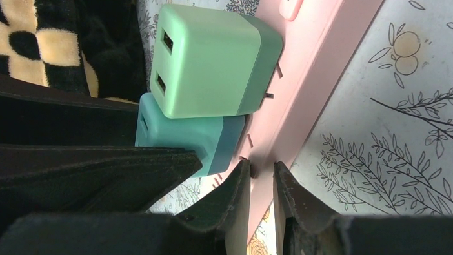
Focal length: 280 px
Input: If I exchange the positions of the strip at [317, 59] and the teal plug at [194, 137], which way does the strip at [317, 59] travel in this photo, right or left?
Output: Left
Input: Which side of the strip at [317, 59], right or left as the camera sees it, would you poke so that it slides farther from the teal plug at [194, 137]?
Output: Left
